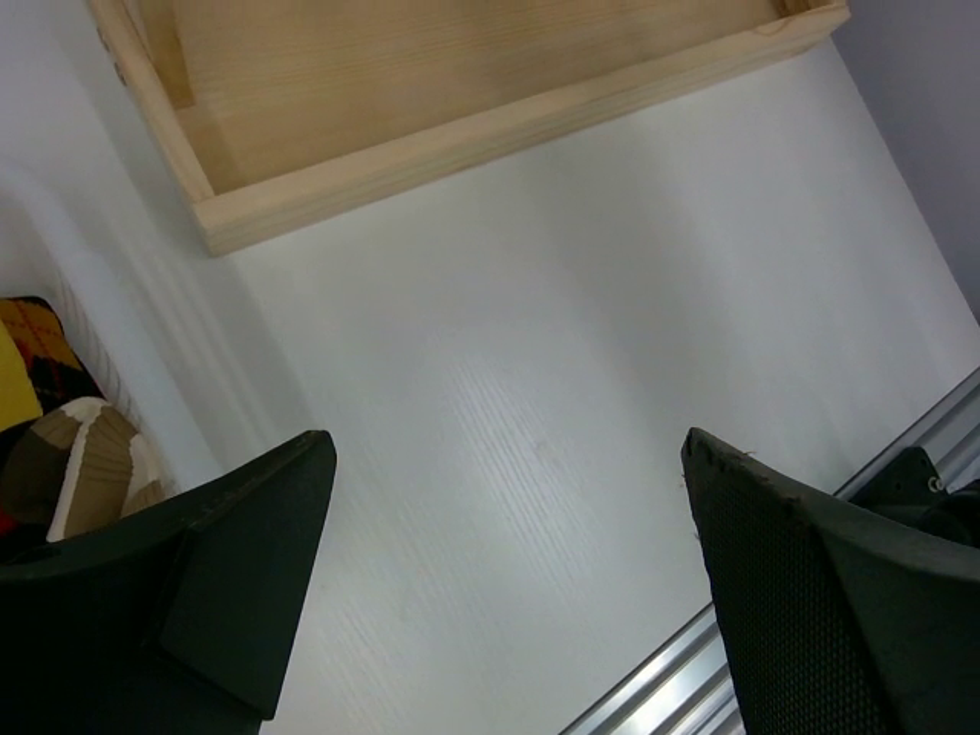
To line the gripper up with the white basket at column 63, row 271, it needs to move 18.3 cm left.
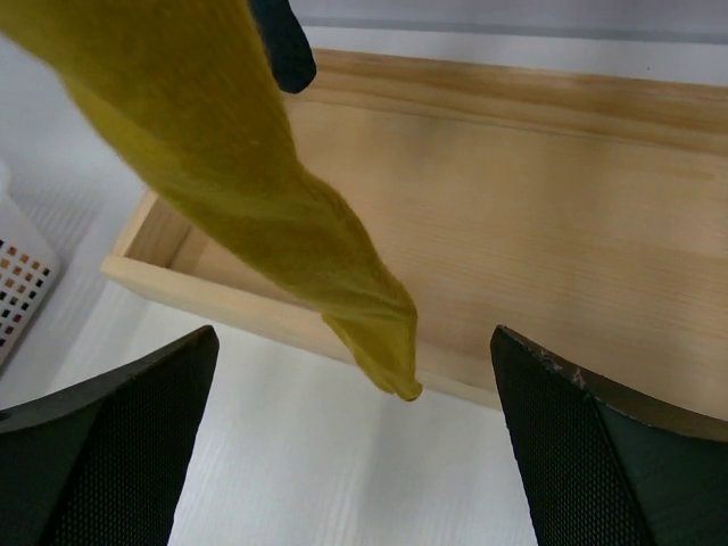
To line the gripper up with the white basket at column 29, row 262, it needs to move 25.5 cm left.
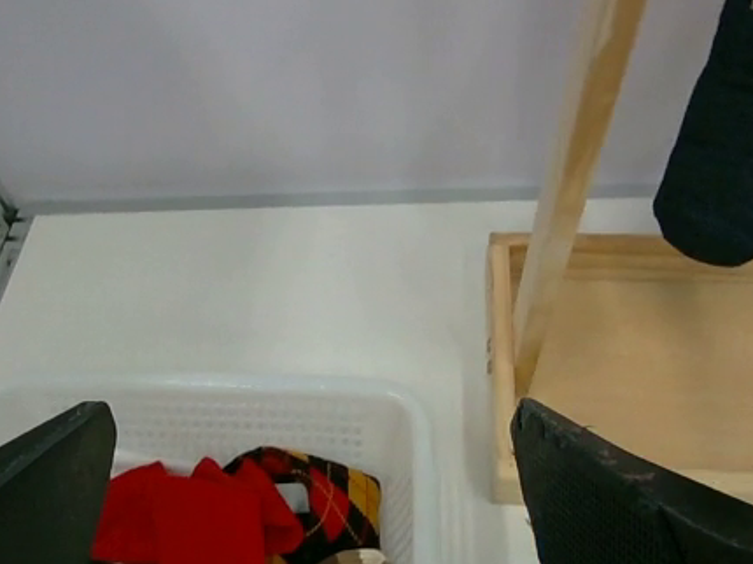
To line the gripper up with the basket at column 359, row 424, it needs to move 4.0 cm right.
